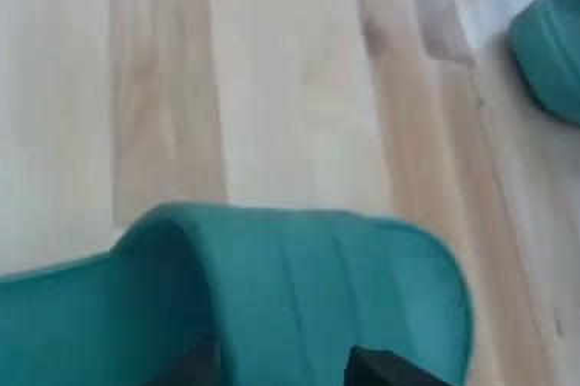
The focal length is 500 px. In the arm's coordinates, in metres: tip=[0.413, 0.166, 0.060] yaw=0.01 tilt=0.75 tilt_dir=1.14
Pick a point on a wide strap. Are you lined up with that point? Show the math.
Wide strap: at (303, 297)
Where the gripper would land, going straight down: (260, 358)
Gap right in the image ≈ 0.014 m
Gap up in the image ≈ 0.017 m
Image right, in the arm's axes = (cos(yaw), sin(yaw)) = (cos(0.01), sin(0.01)) = (1.000, 0.010)
Image up, in the arm's axes = (-sin(yaw), cos(yaw)) = (-0.010, 1.000)
Move = gap right · image right + gap up · image up = 0.014 · (1.000, 0.010) + 0.017 · (-0.010, 1.000) = (0.014, 0.017) m
Target = tip + move = (0.413, 0.166) + (0.014, 0.017) = (0.427, 0.183) m
Length of the move = √(0.014² + 0.017²) = 0.022 m
Lined up (within 0.02 m)? 0.022 ≥ 0.02, so no
